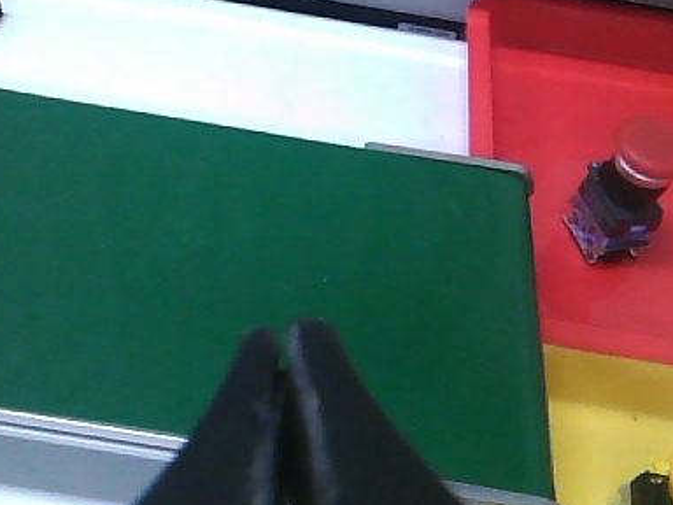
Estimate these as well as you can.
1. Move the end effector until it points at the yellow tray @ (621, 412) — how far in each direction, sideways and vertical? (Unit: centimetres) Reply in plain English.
14.9 cm right and 16.8 cm down, then it's aligned.
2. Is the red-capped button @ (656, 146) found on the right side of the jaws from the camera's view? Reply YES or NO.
YES.
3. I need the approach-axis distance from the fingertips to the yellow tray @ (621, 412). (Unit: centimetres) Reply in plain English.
Roughly 21.7 cm.
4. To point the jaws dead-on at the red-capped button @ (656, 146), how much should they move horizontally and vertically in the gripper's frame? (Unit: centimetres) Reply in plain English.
In the tool frame, pointing the fingers straight at the red-capped button @ (656, 146) calls for a shift of 17.0 cm right and 6.1 cm down.
